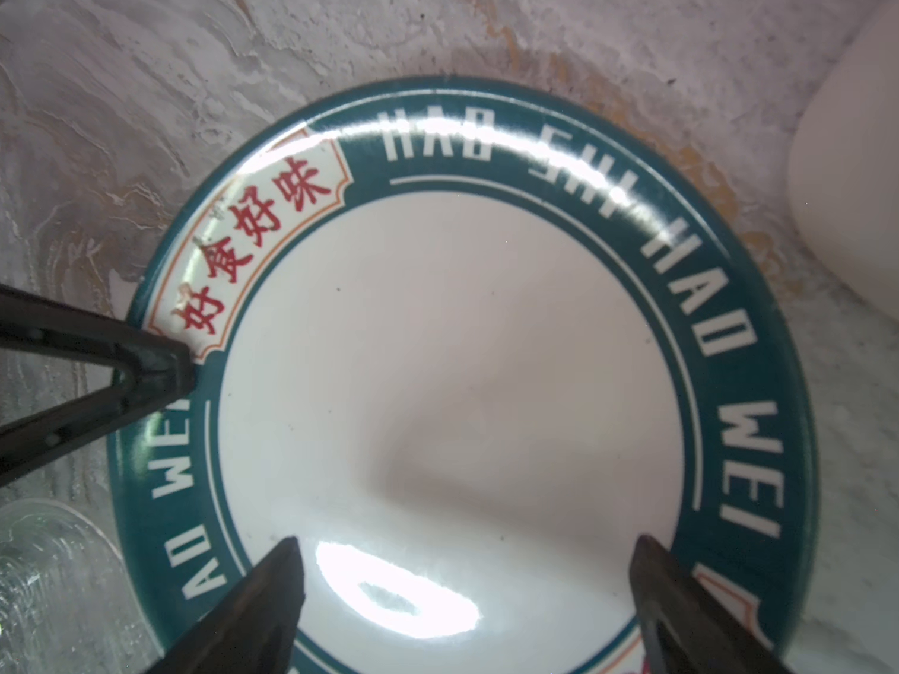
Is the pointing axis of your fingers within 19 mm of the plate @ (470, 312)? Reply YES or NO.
NO
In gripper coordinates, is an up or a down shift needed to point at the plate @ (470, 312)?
Shift up.
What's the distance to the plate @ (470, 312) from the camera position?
Estimated at 114 mm.
